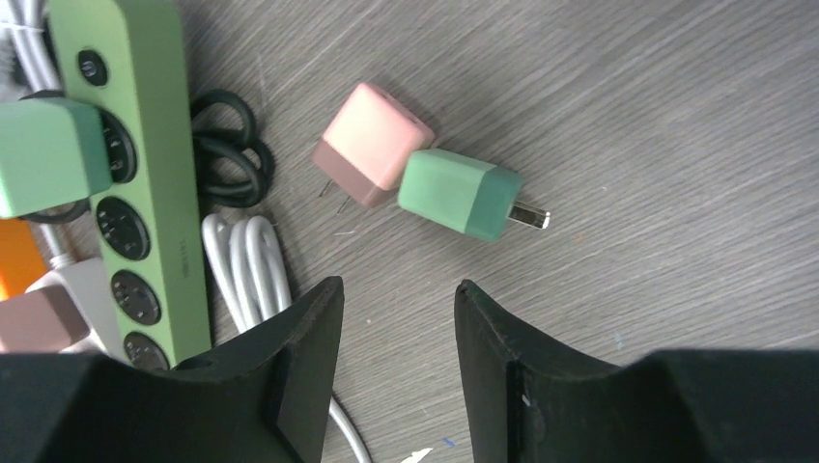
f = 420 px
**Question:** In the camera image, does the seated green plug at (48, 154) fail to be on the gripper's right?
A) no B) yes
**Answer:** B

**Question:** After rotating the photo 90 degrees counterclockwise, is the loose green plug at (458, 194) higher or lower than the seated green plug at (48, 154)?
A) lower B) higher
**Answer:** B

